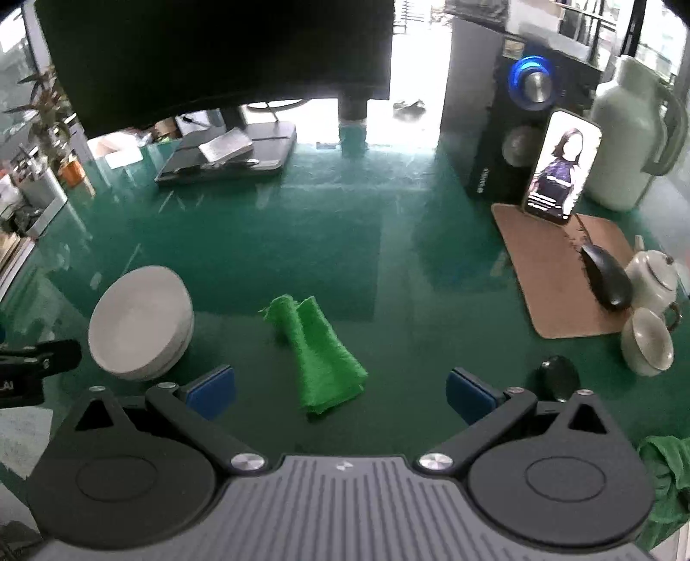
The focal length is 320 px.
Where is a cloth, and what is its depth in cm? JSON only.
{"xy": [331, 376], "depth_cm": 26.1}
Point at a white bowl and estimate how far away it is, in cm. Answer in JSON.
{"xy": [142, 316], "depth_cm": 25.6}
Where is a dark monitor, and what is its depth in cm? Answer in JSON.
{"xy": [133, 63], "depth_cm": 30.8}
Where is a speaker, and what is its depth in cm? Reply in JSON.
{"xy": [506, 82], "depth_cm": 27.0}
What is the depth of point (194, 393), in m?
0.095
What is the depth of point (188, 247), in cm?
37.4
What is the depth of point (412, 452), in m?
0.238
